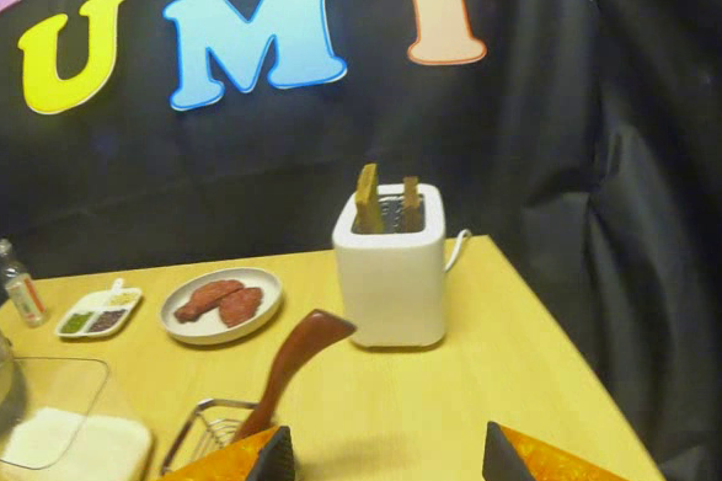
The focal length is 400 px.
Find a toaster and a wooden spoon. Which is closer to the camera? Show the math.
Toaster: at (392, 282), depth ≈ 43.0 cm
Wooden spoon: at (290, 362), depth ≈ 25.0 cm
Compare the depths: 25.0 < 43.0
Closer: wooden spoon
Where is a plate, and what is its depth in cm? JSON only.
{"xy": [223, 304], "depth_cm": 57.8}
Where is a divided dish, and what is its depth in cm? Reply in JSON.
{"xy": [97, 315], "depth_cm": 56.3}
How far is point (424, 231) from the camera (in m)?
0.418
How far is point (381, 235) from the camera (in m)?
0.414
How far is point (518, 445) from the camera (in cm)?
11.8
